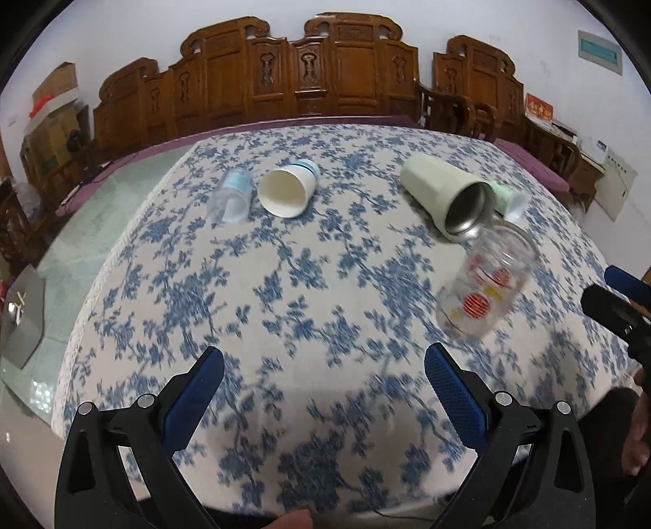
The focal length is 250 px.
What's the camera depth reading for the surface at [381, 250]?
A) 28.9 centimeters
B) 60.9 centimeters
A
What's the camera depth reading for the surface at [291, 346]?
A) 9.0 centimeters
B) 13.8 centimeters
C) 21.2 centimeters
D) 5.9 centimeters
C
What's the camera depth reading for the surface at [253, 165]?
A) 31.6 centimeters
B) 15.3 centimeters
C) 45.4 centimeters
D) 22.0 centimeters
C
